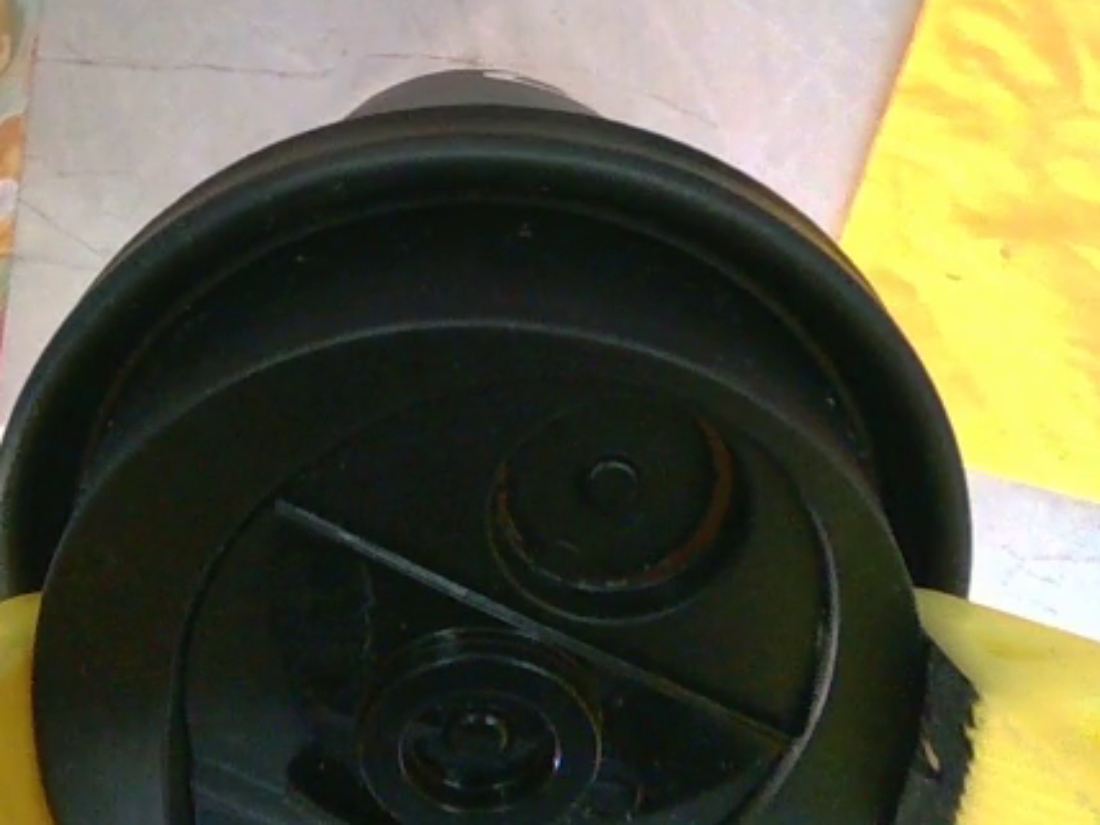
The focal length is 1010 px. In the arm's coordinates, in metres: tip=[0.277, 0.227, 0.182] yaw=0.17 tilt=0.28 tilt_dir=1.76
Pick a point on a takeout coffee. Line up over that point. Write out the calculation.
Takeout coffee: at (499, 525)
Where the gripper would land: (477, 648)
Offset right in the image ≈ 0.002 m
Offset up in the image ≈ 0.017 m
Image right, in the arm's axes = (cos(yaw), sin(yaw)) = (cos(0.17), sin(0.17)) = (0.986, 0.169)
Image up, in the arm's axes = (-sin(yaw), cos(yaw)) = (-0.169, 0.986)
Move = offset right × image right + offset up × image up = 0.002 × (0.986, 0.169) + 0.017 × (-0.169, 0.986) = (-0.001, 0.017) m
New position = tip + move = (0.277, 0.227) + (-0.001, 0.017) = (0.276, 0.244) m
Length of the move = √((-0.001)² + 0.017²) = 0.017 m
Lined up before the move (within 0.02 m)? 0.017 < 0.02, so yes
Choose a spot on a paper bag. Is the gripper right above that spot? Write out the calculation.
Paper bag: at (1065, 163)
Where the gripper would land: (477, 648)
Offset right in the image ≈ 0.144 m
Offset up in the image ≈ 0.030 m
Image right, in the arm's axes = (cos(yaw), sin(yaw)) = (cos(0.17), sin(0.17)) = (0.986, 0.169)
Image up, in the arm's axes = (-sin(yaw), cos(yaw)) = (-0.169, 0.986)
Move = offset right × image right + offset up × image up = 0.144 × (0.986, 0.169) + 0.030 × (-0.169, 0.986) = (0.137, 0.054) m
New position = tip + move = (0.277, 0.227) + (0.137, 0.054) = (0.414, 0.281) m
Length of the move = √(0.137² + 0.054²) = 0.147 m
Lined up (within 0.02 m)? 0.147 ≥ 0.02, so no
